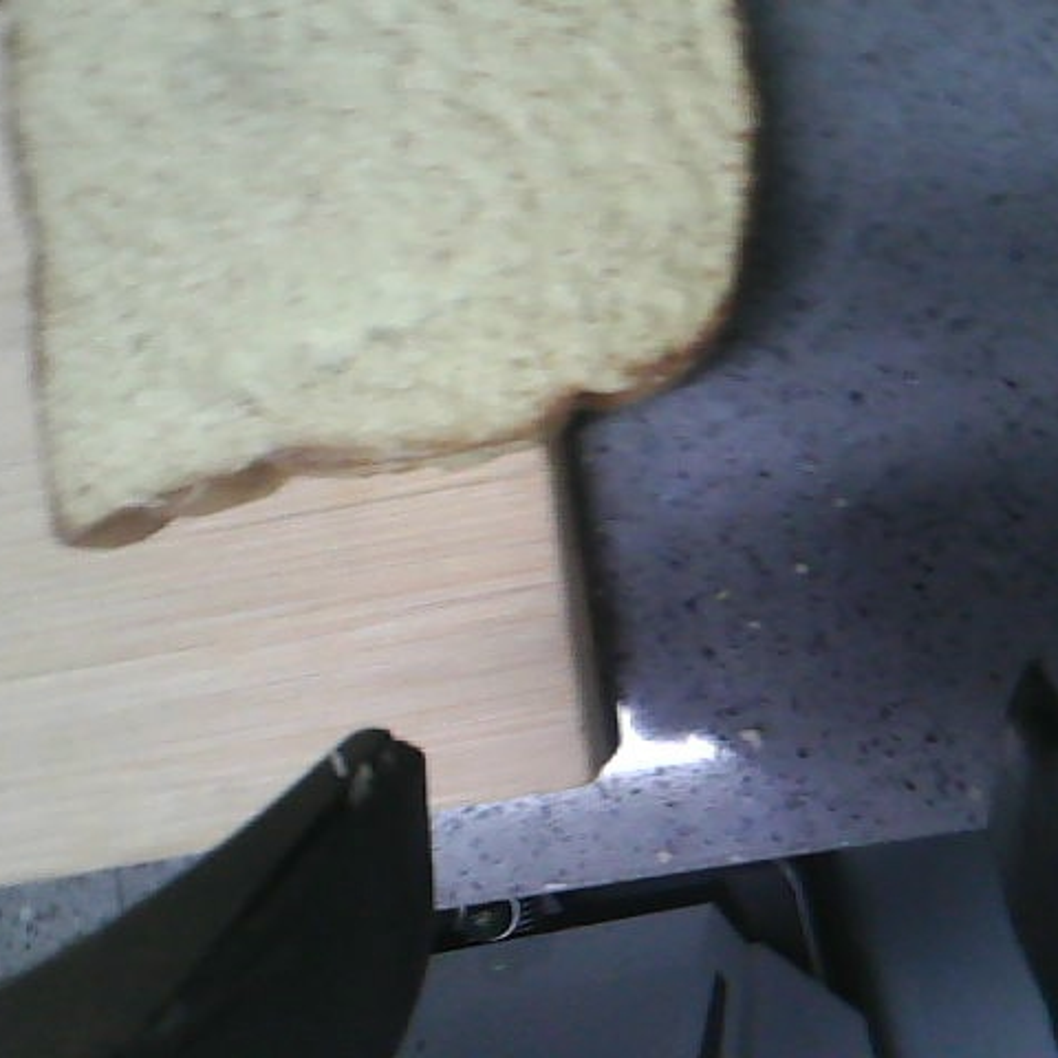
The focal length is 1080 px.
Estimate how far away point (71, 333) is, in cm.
21.6
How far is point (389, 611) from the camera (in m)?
0.22
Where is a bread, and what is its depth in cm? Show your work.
Location: (349, 232)
Edge pixels: (38, 271), (735, 271)
Size in pixels = 735 - 38 = 697 px
Real size ~ 13.9 cm
Distance from the camera = focal length * real size / size in pixels = 1080 * 13.9 / 697 = 21.5 cm
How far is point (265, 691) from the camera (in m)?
0.23
